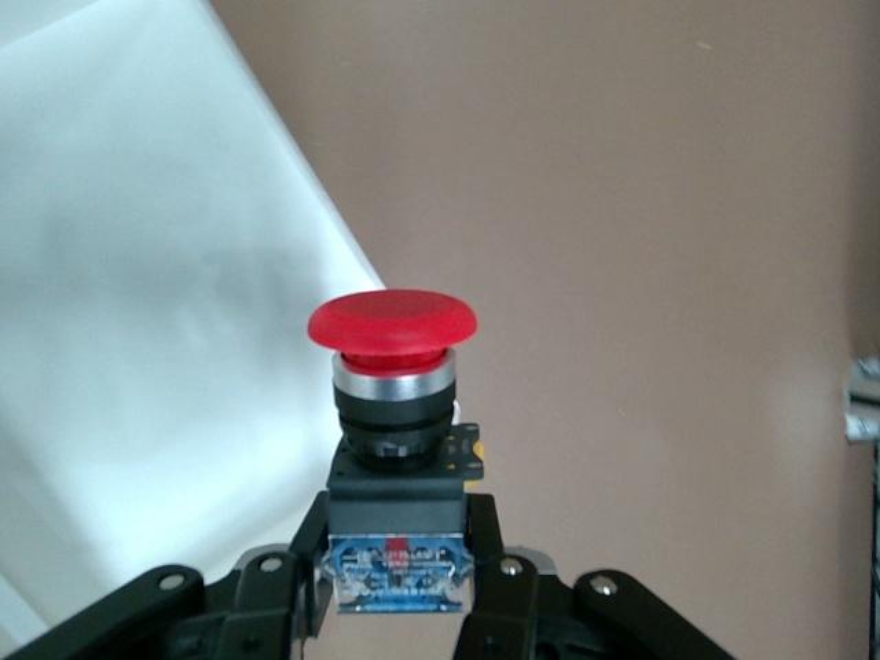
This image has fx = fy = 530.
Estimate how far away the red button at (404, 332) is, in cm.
12.1
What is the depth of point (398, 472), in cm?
12.3
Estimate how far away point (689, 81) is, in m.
0.450
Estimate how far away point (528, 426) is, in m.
0.445
